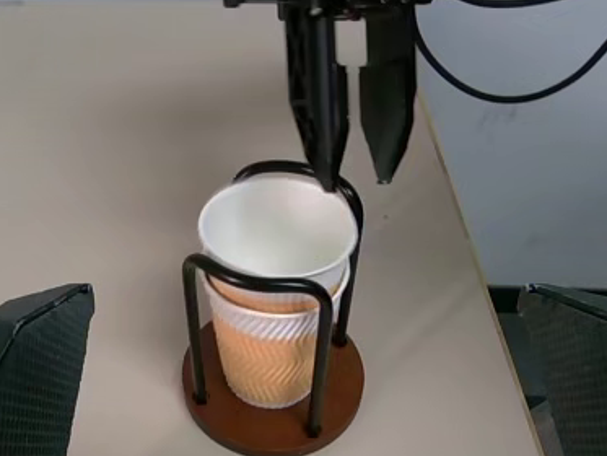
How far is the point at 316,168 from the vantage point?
28.1 centimetres

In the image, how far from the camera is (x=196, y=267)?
0.913 feet

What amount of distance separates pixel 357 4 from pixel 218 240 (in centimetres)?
11.7

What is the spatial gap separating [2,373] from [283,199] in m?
0.253

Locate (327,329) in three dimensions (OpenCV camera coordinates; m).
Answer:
(0.010, 0.045, 0.284)

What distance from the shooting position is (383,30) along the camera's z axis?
28.2 centimetres

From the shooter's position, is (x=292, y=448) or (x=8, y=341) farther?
(x=292, y=448)

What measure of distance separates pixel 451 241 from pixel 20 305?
395 millimetres

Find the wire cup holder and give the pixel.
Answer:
(279, 422)

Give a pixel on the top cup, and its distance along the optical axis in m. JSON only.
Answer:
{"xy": [279, 241], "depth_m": 0.311}

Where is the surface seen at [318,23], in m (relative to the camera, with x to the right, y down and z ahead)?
(0.005, -0.081, 0.260)

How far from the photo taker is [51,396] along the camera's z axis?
3.17 inches

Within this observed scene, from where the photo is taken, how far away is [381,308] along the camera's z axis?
40.7 cm

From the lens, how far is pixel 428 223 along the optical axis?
18.35 inches

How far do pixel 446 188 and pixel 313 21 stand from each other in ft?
0.858

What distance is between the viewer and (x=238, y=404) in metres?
0.342

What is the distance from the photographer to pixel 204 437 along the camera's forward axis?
335mm
